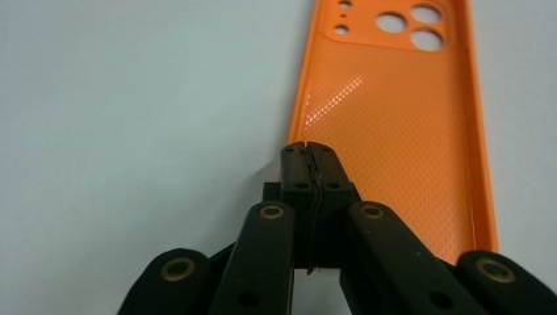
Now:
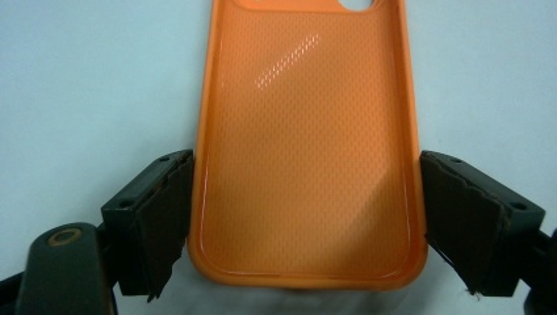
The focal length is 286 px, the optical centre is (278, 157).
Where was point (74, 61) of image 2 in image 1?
[168, 55]
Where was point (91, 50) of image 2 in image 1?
[183, 49]
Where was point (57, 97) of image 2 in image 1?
[149, 80]
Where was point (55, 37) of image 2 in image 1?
[157, 37]
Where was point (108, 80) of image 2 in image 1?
[194, 72]
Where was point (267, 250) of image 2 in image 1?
hidden
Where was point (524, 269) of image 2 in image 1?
on the gripper
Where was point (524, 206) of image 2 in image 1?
on the gripper
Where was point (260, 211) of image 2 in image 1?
hidden
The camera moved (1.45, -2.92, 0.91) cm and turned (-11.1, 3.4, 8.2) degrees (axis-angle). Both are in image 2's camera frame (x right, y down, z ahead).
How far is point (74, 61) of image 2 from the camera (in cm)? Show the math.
Match in image 1: (168, 55)
Lens distortion: small
Corrected for the turn = (168, 55) rotated by (11.1, -3.4, -8.2) degrees = (117, 4)
Parallax in y = 4 - 61 = -57 px
Pixels from centre = 4 - 157 = -153 px
Depth = (focal length · move down - pixels from centre · move ahead) / parallax = (286 · (-2.92) - (-153) · 0.91) / (-57) = (-835.12 - (-139.23)) / (-57) = -695.89 / (-57) = 12.2 cm
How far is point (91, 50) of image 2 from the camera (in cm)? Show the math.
Match in image 1: (183, 49)
Lens distortion: small
Corrected for the turn = (183, 49) rotated by (11.1, -3.4, -8.2) degrees = (133, -5)
Parallax in y = -5 - 50 = -55 px
Pixels from centre = -5 - 157 = -162 px
Depth = (focal length · move down - pixels from centre · move ahead) / parallax = (286 · (-2.92) - (-162) · 0.91) / (-55) = (-835.12 - (-147.42)) / (-55) = -687.7 / (-55) = 12.5 cm
